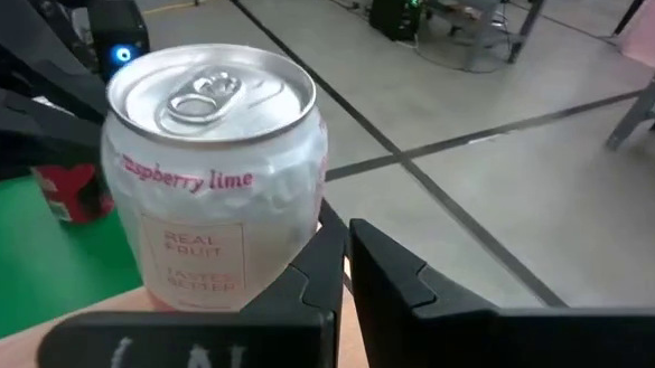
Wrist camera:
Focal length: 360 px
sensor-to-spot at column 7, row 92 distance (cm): 12.5
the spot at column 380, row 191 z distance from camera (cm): 173.9
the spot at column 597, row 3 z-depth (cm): 473.1
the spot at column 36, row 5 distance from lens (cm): 14.4
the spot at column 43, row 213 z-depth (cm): 37.6
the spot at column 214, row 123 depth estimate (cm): 9.7
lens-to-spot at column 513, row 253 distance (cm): 156.0
